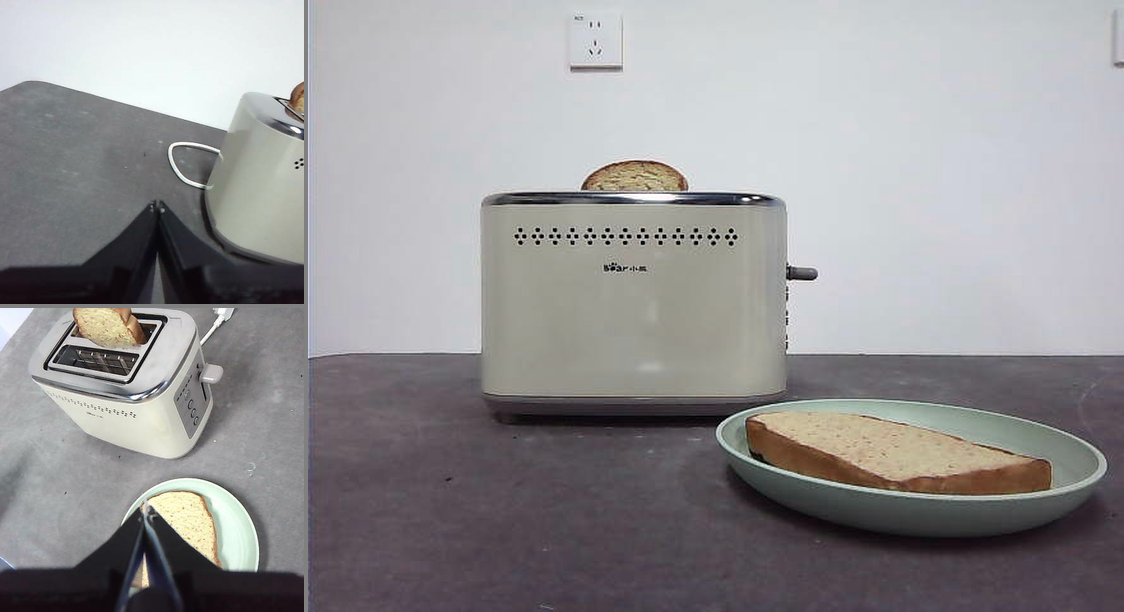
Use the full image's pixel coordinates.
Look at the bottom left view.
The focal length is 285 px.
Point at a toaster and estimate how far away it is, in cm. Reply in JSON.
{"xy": [128, 391], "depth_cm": 34.5}
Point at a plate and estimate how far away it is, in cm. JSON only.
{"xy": [236, 529], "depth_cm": 40.1}
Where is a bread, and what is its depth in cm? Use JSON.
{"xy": [185, 520], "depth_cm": 40.9}
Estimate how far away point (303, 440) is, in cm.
43.1
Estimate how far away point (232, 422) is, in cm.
48.5
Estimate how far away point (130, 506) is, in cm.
47.9
